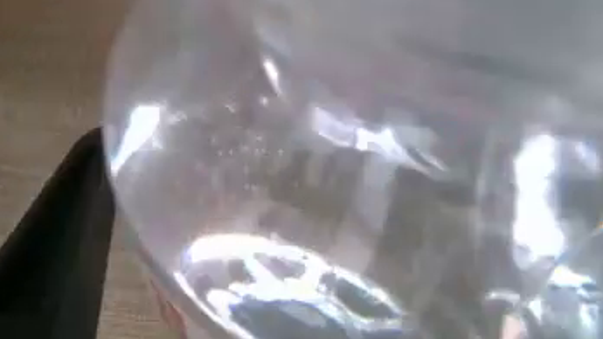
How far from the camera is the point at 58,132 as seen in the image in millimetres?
209

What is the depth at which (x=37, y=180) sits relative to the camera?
200 mm

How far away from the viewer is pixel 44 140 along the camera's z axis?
207 mm

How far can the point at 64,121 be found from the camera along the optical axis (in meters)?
0.212

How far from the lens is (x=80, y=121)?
0.212 m

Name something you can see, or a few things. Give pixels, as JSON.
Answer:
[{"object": "bottle", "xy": [409, 206]}]

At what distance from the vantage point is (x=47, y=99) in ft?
0.702

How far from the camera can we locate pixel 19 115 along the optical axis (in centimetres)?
21.0
